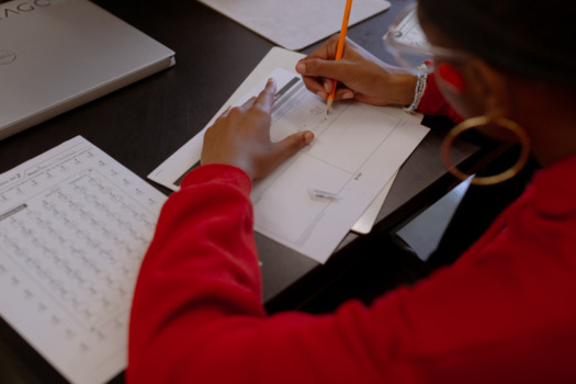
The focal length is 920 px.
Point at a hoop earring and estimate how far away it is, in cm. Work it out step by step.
Location: (478, 124)
Edges: (442, 149), (529, 148)
Span in pixels = √((529 - 442)² + (149 - 148)²) = 87 px
True span ≈ 6.3 cm
Depth = focal length × true span / span in pixels = 920 × 6.3 / 87 = 66.6 cm
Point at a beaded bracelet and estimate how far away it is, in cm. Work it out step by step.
Location: (418, 88)
Edges: (411, 112), (426, 64)
Span in pixels = √((426 - 411)² + (112 - 64)²) = 50 px
True span ≈ 4.8 cm
Depth = focal length × true span / span in pixels = 920 × 4.8 / 50 = 88.3 cm
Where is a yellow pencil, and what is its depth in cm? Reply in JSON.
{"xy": [343, 30], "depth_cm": 89.9}
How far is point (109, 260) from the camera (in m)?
0.729
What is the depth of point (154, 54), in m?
0.930
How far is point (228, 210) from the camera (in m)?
0.727
